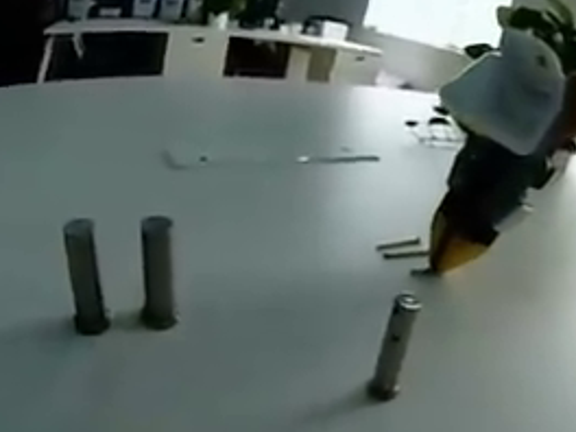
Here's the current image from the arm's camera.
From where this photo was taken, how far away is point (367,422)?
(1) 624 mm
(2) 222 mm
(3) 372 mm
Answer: 2
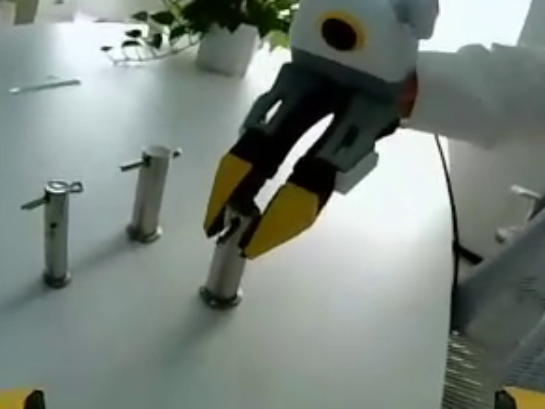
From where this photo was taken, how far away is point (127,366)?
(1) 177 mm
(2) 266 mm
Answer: 1
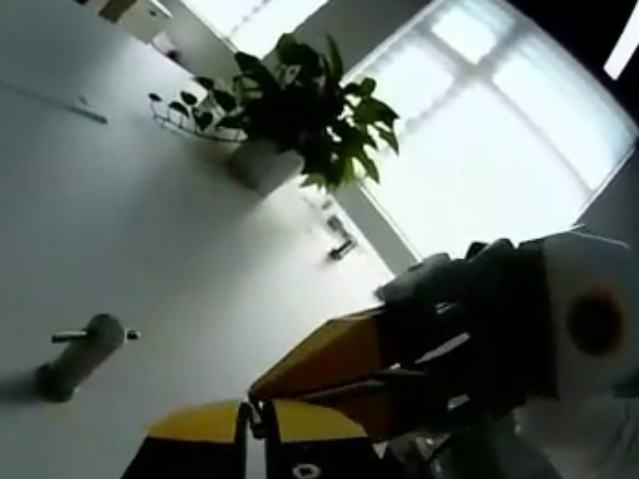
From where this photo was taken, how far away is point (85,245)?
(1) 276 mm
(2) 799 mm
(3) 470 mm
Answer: 1
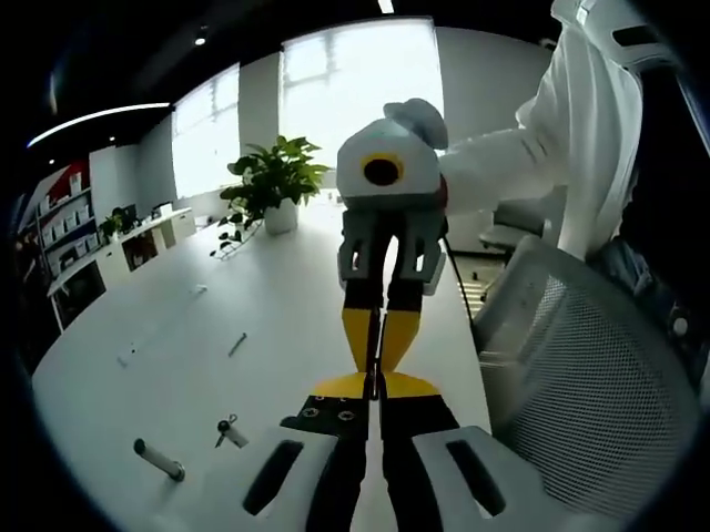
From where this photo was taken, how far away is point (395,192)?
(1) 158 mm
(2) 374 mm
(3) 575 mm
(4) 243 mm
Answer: 1
